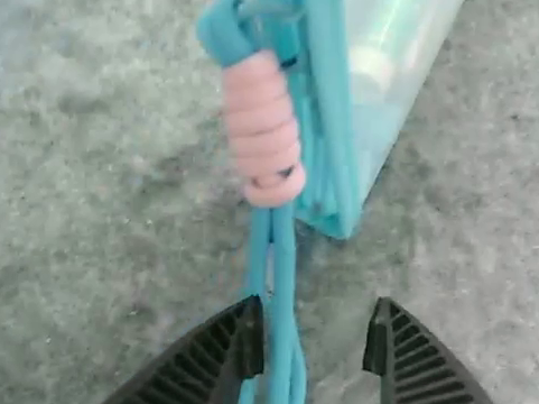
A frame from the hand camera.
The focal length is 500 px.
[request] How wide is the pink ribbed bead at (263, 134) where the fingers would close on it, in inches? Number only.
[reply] 0.6
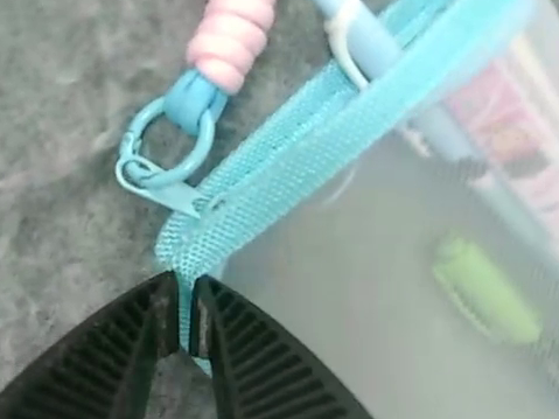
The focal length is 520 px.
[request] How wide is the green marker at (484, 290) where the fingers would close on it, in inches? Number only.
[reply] 0.7
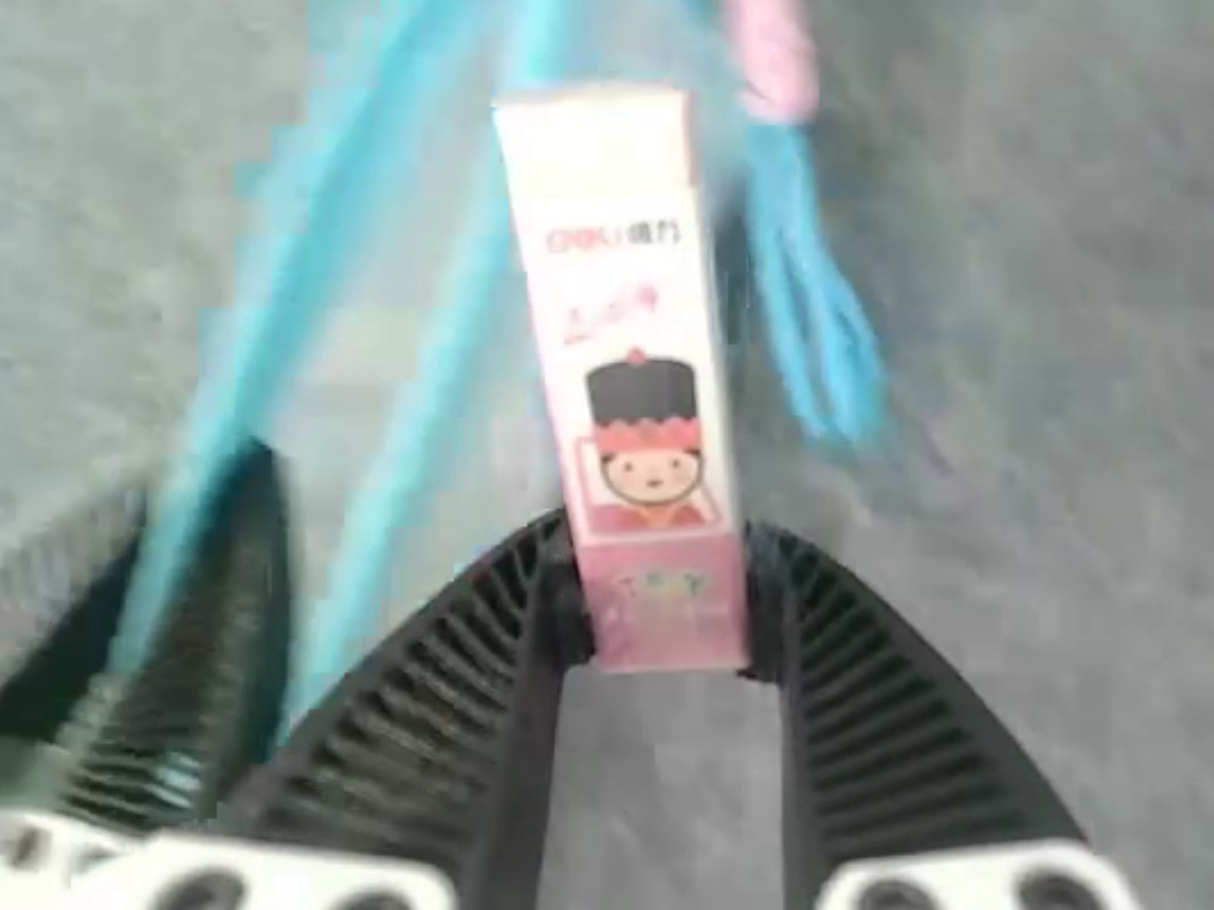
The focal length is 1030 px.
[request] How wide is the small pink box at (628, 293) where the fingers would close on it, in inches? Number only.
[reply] 0.8
